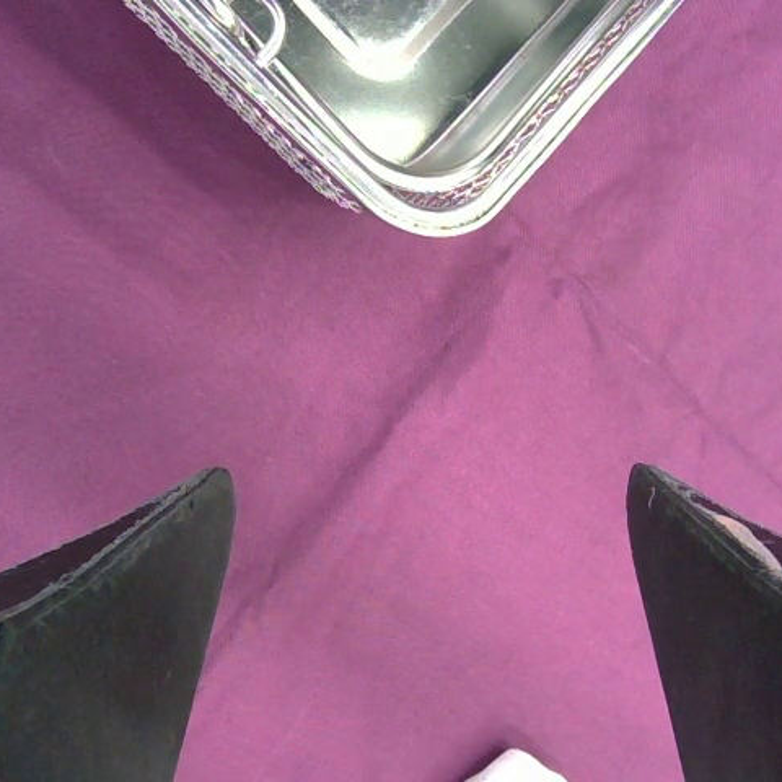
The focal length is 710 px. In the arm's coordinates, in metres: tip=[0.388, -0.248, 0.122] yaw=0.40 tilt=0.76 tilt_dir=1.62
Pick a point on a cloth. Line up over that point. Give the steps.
Cloth: at (67, 310)
Going straight down, the gripper lands at: (335, 395)
Offset right in the image ≈ -0.083 m
Offset up in the image ≈ 0.033 m
Image right, in the arm's axes = (cos(yaw), sin(yaw)) = (cos(0.40), sin(0.40)) = (0.921, 0.389)
Image up, in the arm's axes = (-sin(yaw), cos(yaw)) = (-0.389, 0.921)
Move = offset right · image right + offset up · image up = -0.083 · (0.921, 0.389) + 0.033 · (-0.389, 0.921) = (-0.089, -0.002) m
New position = tip + move = (0.388, -0.248) + (-0.089, -0.002) = (0.299, -0.250) m
Length of the move = √((-0.089)² + (-0.002)²) = 0.089 m
Already lined up (within 0.02 m)? 0.089 ≥ 0.02, so no
